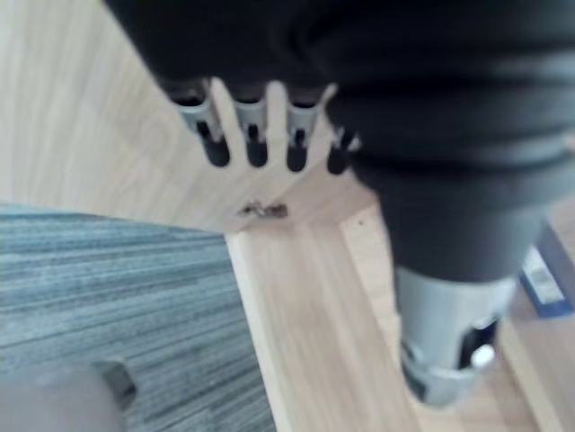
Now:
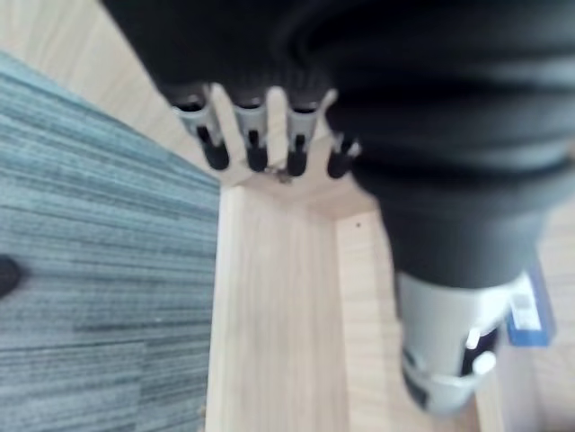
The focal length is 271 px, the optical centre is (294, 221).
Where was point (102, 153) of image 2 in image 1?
[110, 250]
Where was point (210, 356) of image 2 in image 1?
[269, 398]
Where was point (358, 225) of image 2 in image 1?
[360, 223]
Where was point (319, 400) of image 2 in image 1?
[379, 399]
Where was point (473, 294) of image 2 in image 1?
on the gripper
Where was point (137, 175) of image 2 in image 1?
[148, 257]
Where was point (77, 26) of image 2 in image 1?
[55, 163]
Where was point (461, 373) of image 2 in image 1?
on the gripper
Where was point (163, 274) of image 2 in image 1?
[201, 339]
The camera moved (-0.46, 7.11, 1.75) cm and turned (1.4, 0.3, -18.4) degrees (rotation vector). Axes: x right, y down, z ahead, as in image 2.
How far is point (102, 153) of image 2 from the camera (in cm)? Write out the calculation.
Match in image 1: (110, 250)
Lens distortion: small
Without the rotation = (110, 250) rotated by (-1.4, -0.3, 18.4) degrees = (107, 197)
Parallax in y = 197 - 153 = 44 px
Pixels from centre = 197 - 221 = -24 px
Depth = (focal length · move down - pixels from centre · move ahead) / parallax = (271 · 7.11 - (-24) · 1.75) / 44 = (1926.81 - (-42)) / 44 = 1968.81 / 44 = 44.7 cm
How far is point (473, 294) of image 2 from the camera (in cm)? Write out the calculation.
Match in image 1: it moves with the camera, so can't triangulate
Depth ≈ 6.5 cm
